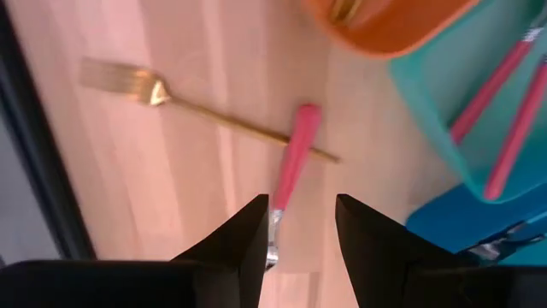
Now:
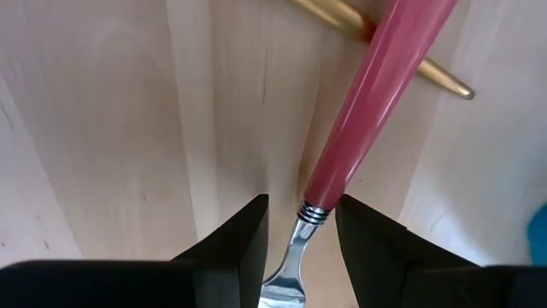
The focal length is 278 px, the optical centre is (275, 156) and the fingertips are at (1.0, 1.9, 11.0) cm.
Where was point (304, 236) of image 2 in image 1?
[276, 222]
